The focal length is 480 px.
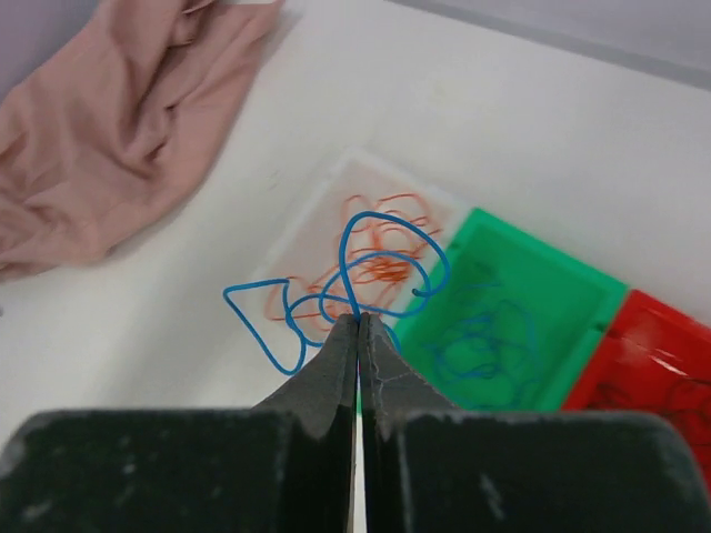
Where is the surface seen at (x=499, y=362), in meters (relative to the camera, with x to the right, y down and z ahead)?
(0.119, 0.079, 0.393)

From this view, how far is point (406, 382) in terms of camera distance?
90 millimetres

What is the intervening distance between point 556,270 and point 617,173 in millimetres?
145

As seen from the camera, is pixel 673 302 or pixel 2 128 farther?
pixel 2 128

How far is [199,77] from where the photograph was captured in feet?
1.756

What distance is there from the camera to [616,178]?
41.9 cm

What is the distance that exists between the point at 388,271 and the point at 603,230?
0.621 ft

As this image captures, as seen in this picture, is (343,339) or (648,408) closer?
(343,339)

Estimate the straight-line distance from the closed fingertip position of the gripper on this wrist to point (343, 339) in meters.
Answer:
0.032

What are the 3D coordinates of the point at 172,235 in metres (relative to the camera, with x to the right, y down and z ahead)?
(-0.193, -0.032, 0.512)

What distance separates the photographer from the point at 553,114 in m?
0.452

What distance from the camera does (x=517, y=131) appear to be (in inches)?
17.94

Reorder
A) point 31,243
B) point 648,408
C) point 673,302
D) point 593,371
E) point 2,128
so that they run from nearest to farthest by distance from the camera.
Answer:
point 593,371 → point 648,408 → point 673,302 → point 31,243 → point 2,128

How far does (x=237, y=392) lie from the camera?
1.448 feet

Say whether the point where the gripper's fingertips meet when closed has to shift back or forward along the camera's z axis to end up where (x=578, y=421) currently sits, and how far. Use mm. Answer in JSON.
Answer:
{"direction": "back", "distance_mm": 116}

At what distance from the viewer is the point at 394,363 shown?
0.328 ft

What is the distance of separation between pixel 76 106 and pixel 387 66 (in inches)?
13.62

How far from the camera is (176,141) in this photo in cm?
51.9

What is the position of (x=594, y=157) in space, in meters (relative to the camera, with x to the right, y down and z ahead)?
(0.217, -0.099, 0.430)

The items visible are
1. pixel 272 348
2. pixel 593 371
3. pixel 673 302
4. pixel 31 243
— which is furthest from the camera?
pixel 31 243

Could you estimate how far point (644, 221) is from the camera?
40.2 cm

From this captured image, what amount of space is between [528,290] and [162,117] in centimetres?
41.9

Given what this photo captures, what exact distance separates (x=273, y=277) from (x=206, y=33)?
326mm

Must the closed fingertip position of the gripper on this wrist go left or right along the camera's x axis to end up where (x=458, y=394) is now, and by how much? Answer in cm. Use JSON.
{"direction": "right", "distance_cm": 8.4}

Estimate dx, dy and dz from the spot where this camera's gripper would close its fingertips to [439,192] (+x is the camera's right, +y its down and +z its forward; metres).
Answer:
(0.065, -0.075, 0.223)

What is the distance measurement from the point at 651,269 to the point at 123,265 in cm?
50.7

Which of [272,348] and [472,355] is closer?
[472,355]
